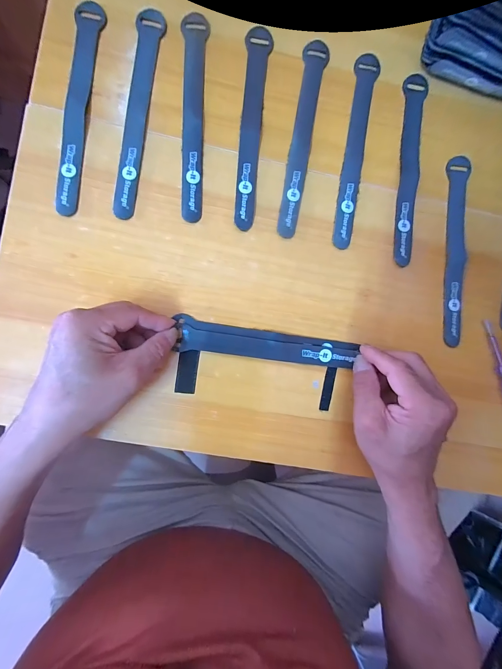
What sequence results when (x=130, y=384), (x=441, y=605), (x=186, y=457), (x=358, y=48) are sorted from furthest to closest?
(x=186, y=457) > (x=358, y=48) > (x=441, y=605) > (x=130, y=384)

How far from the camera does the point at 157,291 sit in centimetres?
27.6

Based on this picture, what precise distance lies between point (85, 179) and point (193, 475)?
370mm

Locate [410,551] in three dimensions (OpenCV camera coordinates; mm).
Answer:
(146, 199, 260)

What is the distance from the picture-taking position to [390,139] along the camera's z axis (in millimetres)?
296

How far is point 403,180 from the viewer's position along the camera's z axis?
0.966 feet

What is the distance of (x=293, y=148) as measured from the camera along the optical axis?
287mm

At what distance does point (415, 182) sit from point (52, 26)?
0.381 m

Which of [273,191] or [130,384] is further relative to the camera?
[273,191]

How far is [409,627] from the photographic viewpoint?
0.268m

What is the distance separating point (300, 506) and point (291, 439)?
16.3cm

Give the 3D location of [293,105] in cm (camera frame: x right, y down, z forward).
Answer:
(4.3, -23.1, 28.7)

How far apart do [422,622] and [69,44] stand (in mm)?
633

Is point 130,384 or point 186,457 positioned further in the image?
point 186,457

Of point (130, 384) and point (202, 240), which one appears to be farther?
point (202, 240)

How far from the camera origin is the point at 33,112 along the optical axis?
0.865 ft

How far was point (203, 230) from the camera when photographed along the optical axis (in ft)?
0.921

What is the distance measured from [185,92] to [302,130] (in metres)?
0.120

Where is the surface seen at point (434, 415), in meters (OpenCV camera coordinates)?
(0.141, 0.063, 0.220)

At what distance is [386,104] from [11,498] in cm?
48.6

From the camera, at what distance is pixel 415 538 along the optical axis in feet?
0.833

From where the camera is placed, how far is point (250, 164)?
284mm

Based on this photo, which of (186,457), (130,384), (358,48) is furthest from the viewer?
(186,457)
